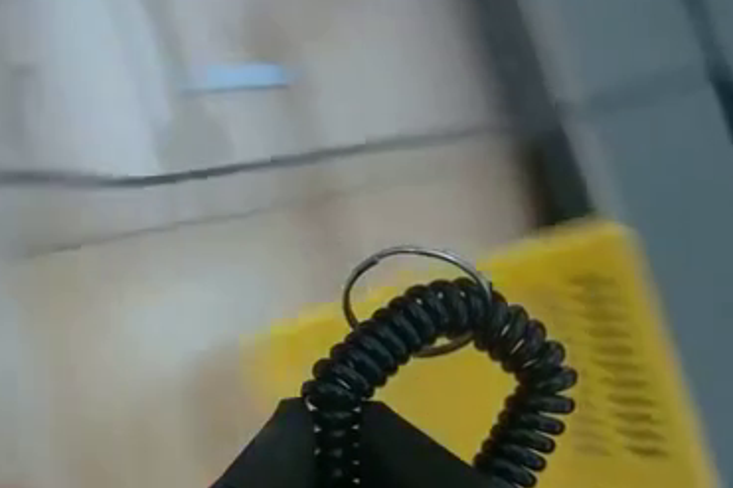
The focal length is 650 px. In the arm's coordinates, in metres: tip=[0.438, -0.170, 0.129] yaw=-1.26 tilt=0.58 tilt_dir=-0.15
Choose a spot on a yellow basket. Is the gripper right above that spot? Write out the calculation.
Yellow basket: at (627, 378)
Where the gripper would land: (199, 419)
Offset right in the picture ≈ 0.159 m
Offset up in the picture ≈ 0.015 m
Picture right, in the arm's axes = (cos(yaw), sin(yaw)) = (cos(-1.26), sin(-1.26)) = (0.306, -0.952)
Picture up, in the arm's axes = (-sin(yaw), cos(yaw)) = (0.952, 0.306)
Move = offset right × picture right + offset up × picture up = 0.159 × (0.306, -0.952) + 0.015 × (0.952, 0.306) = (0.063, -0.147) m
Goal = tip + move = (0.438, -0.170) + (0.063, -0.147) = (0.501, -0.317) m
Distance to move = √(0.063² + (-0.147)²) = 0.160 m
Lined up (within 0.02 m)? 0.160 ≥ 0.02, so no
